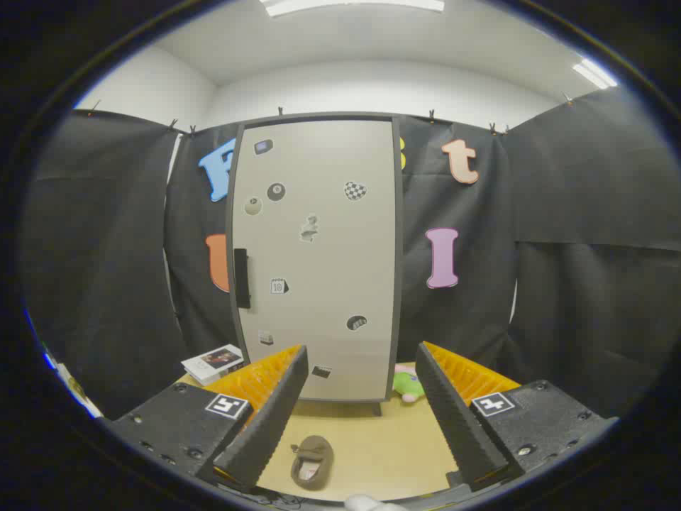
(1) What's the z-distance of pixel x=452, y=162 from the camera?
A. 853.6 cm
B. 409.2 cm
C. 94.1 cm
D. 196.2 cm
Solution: C
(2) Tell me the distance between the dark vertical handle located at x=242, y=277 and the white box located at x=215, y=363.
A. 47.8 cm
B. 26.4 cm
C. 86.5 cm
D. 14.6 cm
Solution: A
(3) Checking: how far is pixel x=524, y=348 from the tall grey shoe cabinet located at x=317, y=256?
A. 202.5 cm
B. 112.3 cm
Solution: B
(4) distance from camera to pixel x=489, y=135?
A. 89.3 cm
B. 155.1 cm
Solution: A
